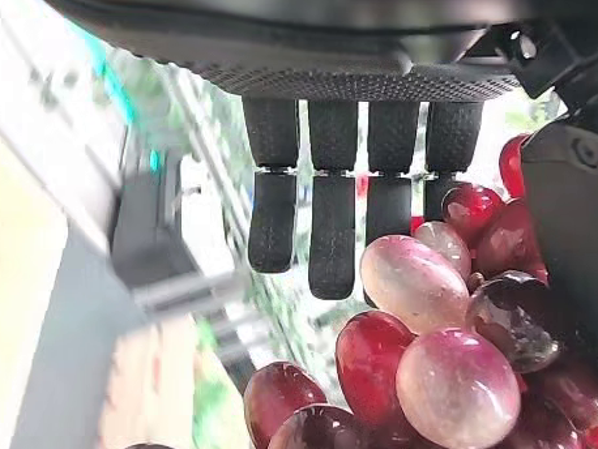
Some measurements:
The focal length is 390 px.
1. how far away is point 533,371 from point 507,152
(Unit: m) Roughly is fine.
about 0.06 meters
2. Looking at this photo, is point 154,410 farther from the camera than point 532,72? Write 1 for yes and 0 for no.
1
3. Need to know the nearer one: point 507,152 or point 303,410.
point 303,410
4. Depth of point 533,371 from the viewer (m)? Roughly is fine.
about 0.07 meters
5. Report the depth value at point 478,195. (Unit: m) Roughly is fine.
about 0.11 meters
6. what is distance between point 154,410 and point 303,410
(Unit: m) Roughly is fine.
about 0.67 meters
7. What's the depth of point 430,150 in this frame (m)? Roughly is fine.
about 0.14 meters
